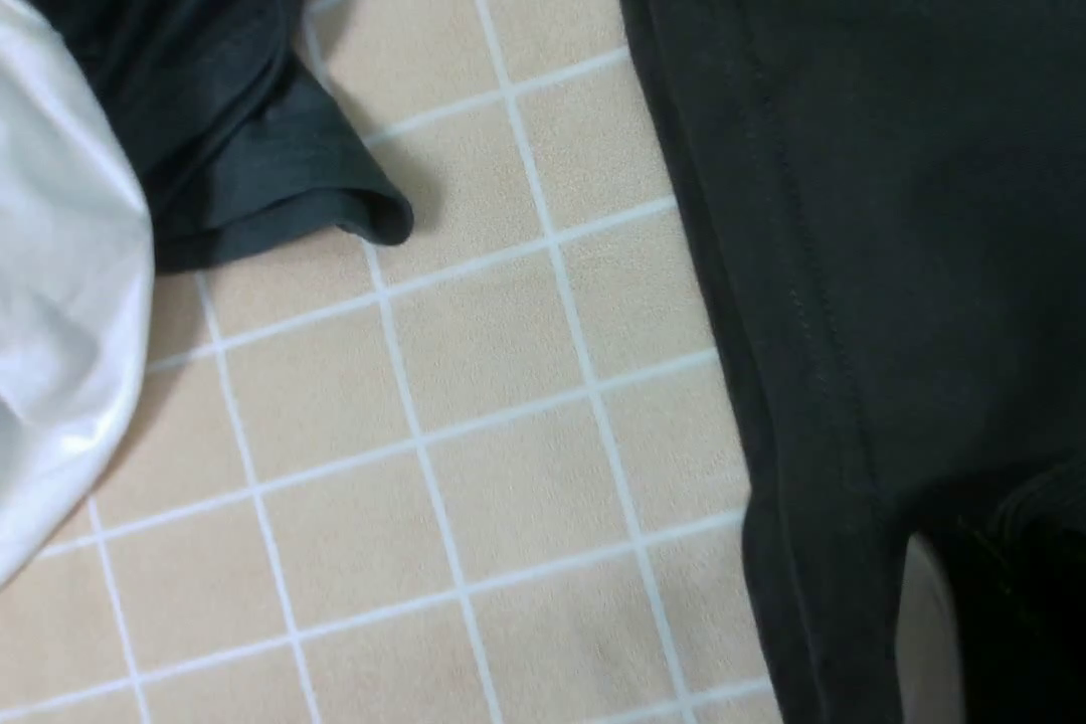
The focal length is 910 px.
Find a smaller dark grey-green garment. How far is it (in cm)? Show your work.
Pixel: (272, 170)
Endpoints: (130, 163), (313, 75)
Size in the image = sqrt((313 - 130)^2 + (163 - 75)^2) = 203 px
Real size ≈ 5.0 cm
Depth = focal length * real size / size in the image = 910 * 5.0 / 203 = 22.4 cm
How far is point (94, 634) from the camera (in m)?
0.246
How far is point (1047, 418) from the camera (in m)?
0.195
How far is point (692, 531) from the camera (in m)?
0.220
